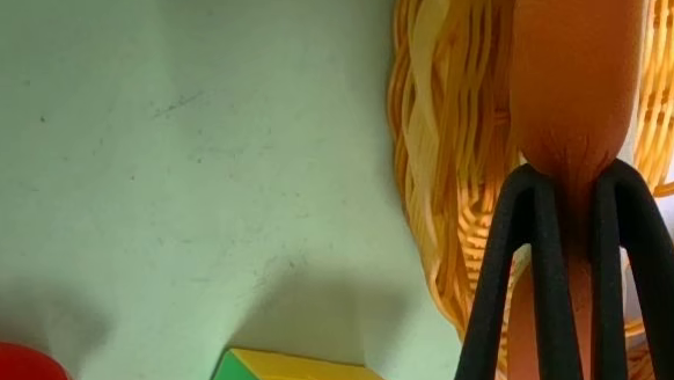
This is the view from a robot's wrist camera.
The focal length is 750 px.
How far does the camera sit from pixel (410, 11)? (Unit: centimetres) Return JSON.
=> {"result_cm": 19.8}
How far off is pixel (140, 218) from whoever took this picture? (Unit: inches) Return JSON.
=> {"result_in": 7.5}
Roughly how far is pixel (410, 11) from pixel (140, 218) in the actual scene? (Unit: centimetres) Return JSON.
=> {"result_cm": 8.4}
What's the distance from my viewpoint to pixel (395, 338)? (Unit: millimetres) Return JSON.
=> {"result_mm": 252}
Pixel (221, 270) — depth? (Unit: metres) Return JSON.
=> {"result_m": 0.207}
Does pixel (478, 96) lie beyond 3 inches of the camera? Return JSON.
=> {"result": true}
